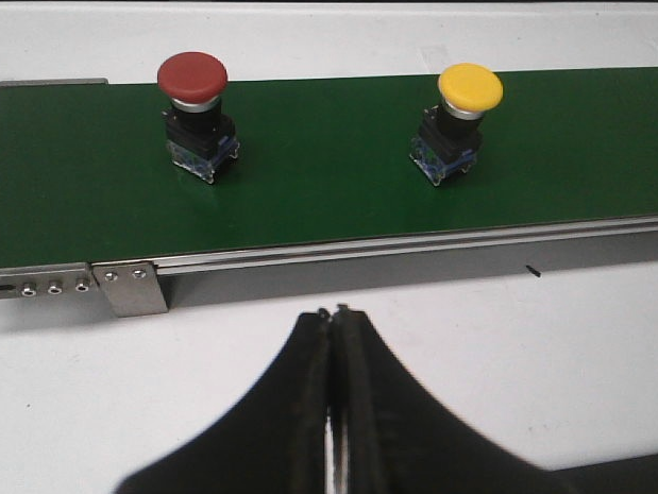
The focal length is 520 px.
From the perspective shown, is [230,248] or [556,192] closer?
[230,248]

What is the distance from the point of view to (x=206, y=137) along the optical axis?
1.010 feet

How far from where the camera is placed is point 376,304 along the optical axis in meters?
0.383

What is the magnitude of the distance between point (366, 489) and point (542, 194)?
1.090ft

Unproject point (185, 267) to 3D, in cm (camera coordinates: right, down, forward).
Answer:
(-8.7, 1.2, 31.9)

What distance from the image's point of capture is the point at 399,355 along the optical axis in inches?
14.32

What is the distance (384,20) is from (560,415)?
1.386ft

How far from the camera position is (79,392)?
0.332 m

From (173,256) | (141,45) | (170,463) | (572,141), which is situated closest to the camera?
(170,463)

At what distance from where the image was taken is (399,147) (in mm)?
371

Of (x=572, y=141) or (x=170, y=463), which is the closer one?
(x=170, y=463)

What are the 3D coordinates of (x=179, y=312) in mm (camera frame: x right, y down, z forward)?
(-104, 45, 365)

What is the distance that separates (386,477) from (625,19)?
70.2 cm

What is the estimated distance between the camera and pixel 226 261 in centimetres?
32.2

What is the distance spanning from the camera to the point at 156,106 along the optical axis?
37.0 centimetres

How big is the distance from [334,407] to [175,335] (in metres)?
0.272

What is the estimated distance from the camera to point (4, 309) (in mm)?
355

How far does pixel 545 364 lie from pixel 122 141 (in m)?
0.329

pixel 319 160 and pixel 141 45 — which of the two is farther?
pixel 141 45

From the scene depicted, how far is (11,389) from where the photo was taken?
1.078ft

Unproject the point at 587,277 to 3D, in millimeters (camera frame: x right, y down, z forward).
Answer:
(202, 24, 411)

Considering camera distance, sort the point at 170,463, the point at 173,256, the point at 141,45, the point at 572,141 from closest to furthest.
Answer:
the point at 170,463 < the point at 173,256 < the point at 572,141 < the point at 141,45

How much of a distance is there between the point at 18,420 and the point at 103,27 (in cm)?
37.2
